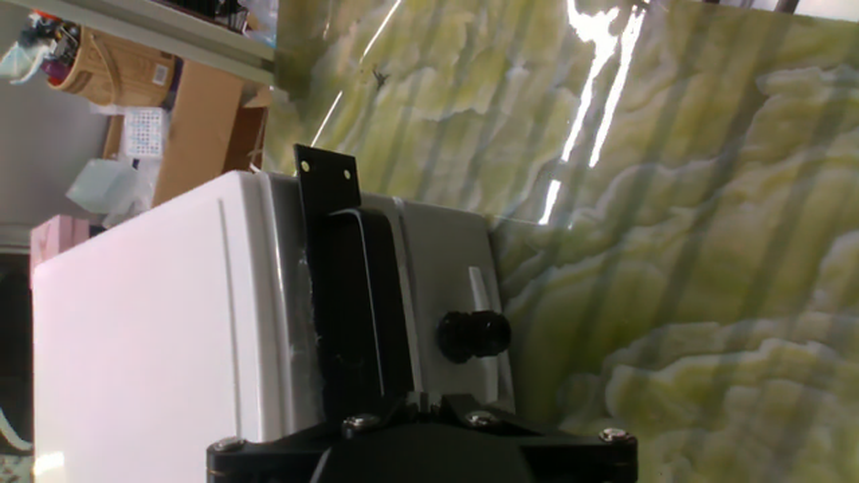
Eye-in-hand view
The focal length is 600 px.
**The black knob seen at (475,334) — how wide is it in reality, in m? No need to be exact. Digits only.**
0.02

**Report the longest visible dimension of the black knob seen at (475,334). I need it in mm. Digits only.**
40

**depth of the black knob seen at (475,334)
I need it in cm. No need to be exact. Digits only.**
33

